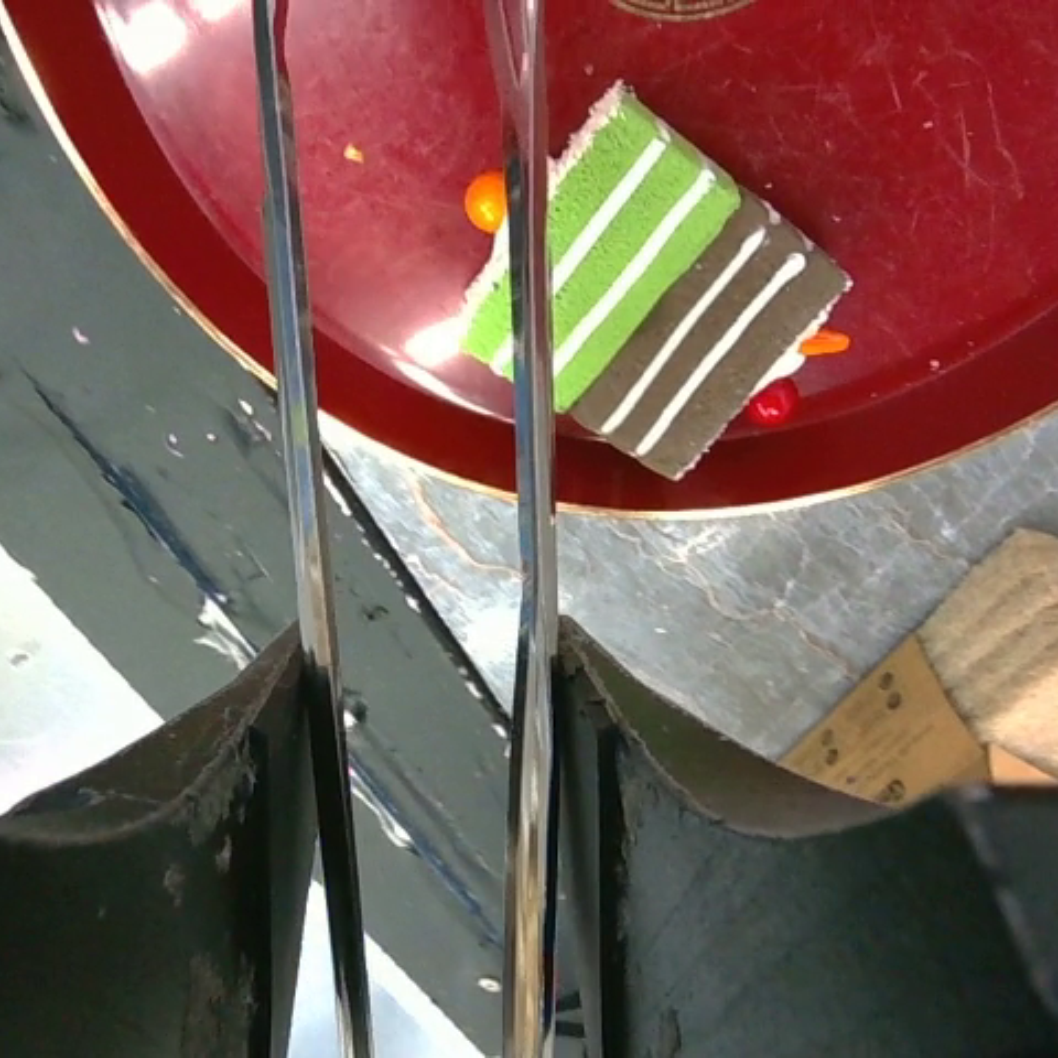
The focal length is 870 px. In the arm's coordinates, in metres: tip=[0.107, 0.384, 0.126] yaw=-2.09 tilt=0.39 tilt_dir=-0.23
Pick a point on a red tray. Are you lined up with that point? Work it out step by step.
Red tray: pixel (962, 144)
Spot straight below the gripper: (479, 406)
Gap right in the picture ≈ 0.111 m
Gap up in the picture ≈ 0.069 m
Picture right, in the arm's axes = (cos(yaw), sin(yaw)) = (cos(-2.09), sin(-2.09)) = (-0.496, -0.868)
Picture up, in the arm's axes = (-sin(yaw), cos(yaw)) = (0.868, -0.496)
Move = gap right * picture right + gap up * picture up = 0.111 * (-0.496, -0.868) + 0.069 * (0.868, -0.496) = (0.005, -0.131) m
Target = tip + move = (0.107, 0.384) + (0.005, -0.131) = (0.112, 0.253) m
Distance to move = sqrt(0.005^2 + (-0.131)^2) = 0.131 m
Lined up (within 0.02 m)? 0.131 >= 0.02, so no
